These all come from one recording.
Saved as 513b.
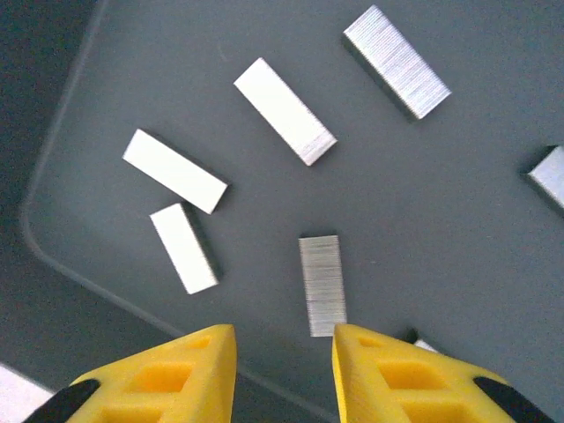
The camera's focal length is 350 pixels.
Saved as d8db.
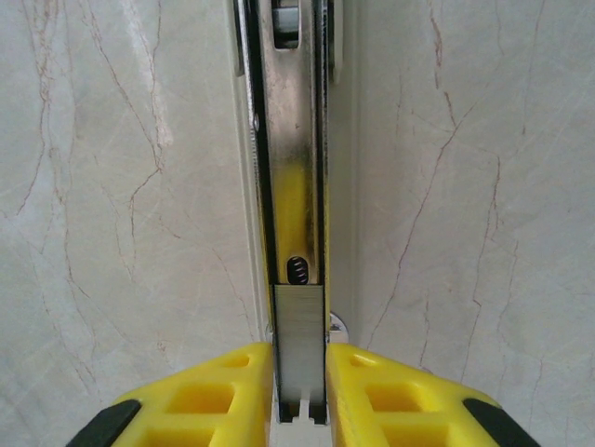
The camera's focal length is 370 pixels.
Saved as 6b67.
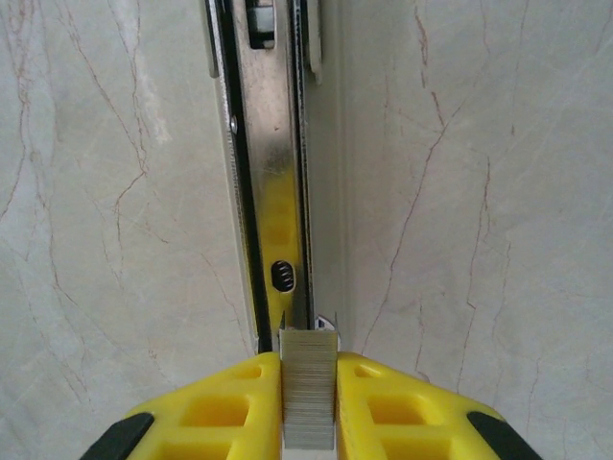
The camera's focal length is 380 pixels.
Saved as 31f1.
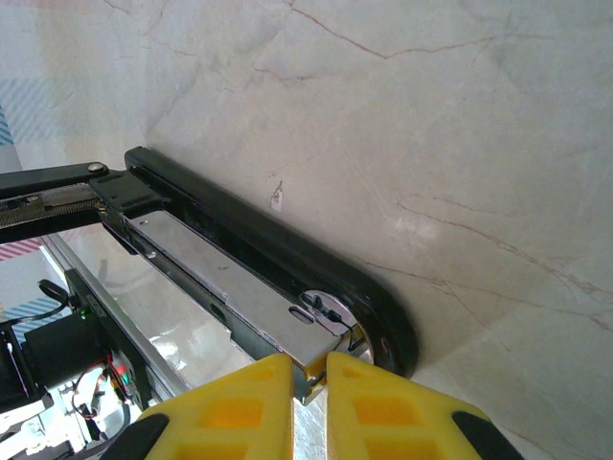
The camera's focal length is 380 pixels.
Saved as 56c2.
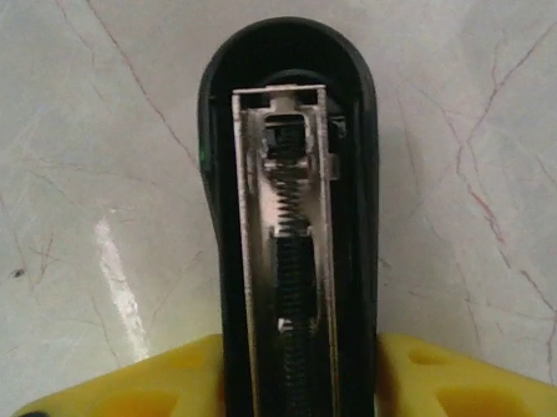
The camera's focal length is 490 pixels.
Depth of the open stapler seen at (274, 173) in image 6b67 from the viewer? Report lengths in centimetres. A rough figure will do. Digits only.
8
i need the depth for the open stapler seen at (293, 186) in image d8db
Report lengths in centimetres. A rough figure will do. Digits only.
8
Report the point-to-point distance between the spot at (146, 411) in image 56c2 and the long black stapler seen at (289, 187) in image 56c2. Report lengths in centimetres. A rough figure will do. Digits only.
4
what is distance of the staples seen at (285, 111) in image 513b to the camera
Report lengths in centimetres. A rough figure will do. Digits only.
11
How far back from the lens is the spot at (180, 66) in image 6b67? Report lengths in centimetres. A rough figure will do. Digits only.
10
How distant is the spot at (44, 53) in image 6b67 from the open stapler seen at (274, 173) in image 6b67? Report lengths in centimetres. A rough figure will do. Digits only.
8
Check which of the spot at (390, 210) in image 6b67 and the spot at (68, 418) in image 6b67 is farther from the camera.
spot at (68, 418) in image 6b67
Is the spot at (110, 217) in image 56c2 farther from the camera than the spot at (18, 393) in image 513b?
No
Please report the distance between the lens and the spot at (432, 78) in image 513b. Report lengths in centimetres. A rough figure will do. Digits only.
10
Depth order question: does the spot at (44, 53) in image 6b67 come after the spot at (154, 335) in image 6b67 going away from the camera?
No
